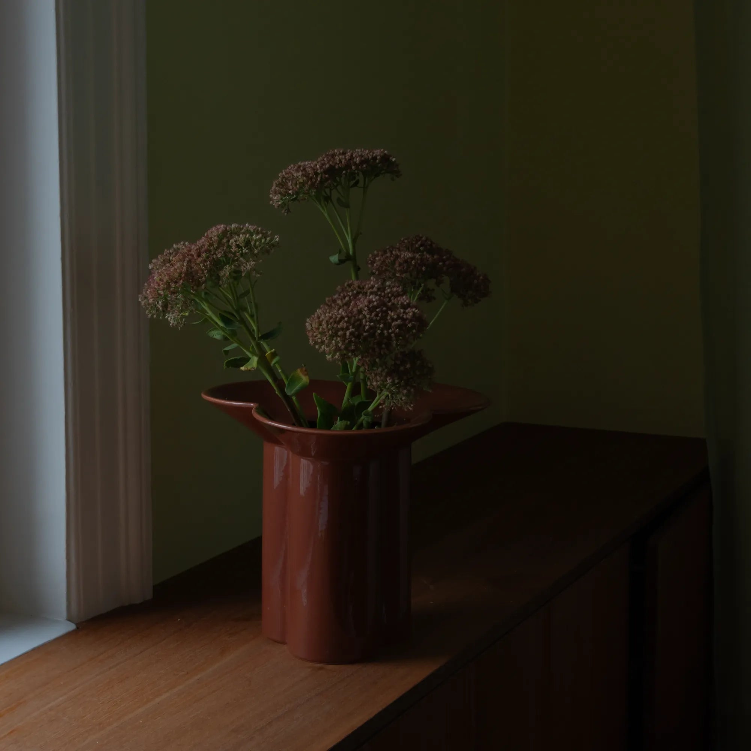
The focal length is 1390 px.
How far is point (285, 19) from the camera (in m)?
1.417
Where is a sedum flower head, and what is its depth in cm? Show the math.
Location: (202, 268)
Endpoints: (142, 304), (265, 230)
Size in pixels = √((265 - 142)² + (304 - 230)²) = 144 px
Actual size ≈ 10.7 cm
Distance = focal length × actual size / size in pixels = 1390 × 10.7 / 144 = 103.3 cm
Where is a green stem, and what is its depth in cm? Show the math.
Location: (256, 354)
Endpoints: (196, 296), (305, 425)
Size in pixels = √((305 - 196)² + (425 - 296)²) = 169 px
Actual size ≈ 13.2 cm
Distance = focal length × actual size / size in pixels = 1390 × 13.2 / 169 = 108.6 cm
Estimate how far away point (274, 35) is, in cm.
140.0
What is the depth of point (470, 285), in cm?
110.7
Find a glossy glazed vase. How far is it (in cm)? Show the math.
Location: (335, 518)
Endpoints: (333, 662), (338, 383)
Size in pixels = √((338 - 333)² + (662 - 383)²) = 279 px
Actual size ≈ 22.1 cm
Distance = focal length × actual size / size in pixels = 1390 × 22.1 / 279 = 110.1 cm
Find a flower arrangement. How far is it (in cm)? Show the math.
Location: (344, 317)
Endpoints: (151, 263), (482, 299)
Size in pixels = √((482 - 151)² + (299 - 263)²) = 333 px
Actual size ≈ 25.6 cm
Distance = focal length × actual size / size in pixels = 1390 × 25.6 / 333 = 106.9 cm
